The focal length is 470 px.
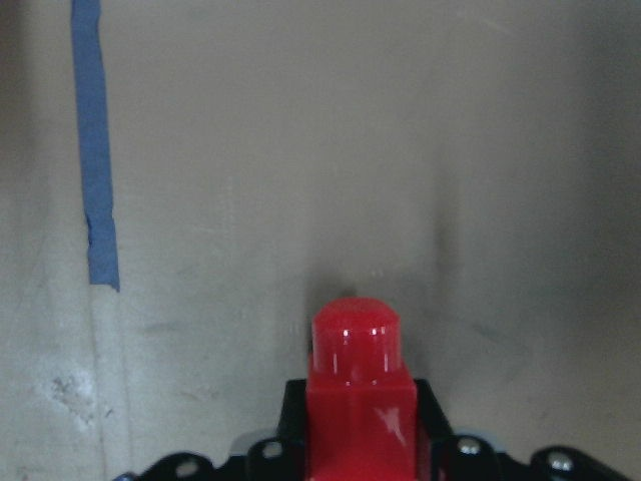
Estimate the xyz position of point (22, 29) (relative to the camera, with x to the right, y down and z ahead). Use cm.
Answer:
(-9.9, -7.0, 15.3)

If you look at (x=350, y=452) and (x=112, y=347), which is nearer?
(x=350, y=452)

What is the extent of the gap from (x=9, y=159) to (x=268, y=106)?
90 millimetres

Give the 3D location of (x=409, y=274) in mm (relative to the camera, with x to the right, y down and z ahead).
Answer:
(30, 12, 162)

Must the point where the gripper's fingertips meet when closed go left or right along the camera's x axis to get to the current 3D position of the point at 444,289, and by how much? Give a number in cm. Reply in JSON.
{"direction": "right", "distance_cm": 3.1}

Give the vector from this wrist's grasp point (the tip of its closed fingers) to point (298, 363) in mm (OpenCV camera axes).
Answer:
(-20, -14, 5)

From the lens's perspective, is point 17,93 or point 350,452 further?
point 17,93

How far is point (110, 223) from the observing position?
15.9 cm

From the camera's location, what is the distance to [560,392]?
16.6 cm

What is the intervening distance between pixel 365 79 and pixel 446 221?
2.17 inches

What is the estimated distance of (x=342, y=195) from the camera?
6.26 inches

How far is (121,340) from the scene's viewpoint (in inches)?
6.44

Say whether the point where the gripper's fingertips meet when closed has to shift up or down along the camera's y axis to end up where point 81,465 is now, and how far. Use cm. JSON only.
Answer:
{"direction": "down", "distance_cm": 2.4}

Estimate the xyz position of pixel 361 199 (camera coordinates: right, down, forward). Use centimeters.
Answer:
(1.3, -1.4, 15.9)

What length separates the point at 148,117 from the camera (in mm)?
156

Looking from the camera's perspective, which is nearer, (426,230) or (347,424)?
(347,424)

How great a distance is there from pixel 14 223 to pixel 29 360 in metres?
0.048

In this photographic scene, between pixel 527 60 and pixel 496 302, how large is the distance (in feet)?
0.270

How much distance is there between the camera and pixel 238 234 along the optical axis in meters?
0.160

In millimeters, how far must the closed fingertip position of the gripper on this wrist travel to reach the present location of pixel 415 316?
37

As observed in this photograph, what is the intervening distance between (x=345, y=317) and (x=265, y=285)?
1.41 inches

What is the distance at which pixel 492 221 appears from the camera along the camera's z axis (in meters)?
0.160

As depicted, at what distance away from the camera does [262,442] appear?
0.375ft

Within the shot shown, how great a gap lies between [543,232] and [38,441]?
0.194 meters

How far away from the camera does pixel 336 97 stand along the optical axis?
0.511 feet
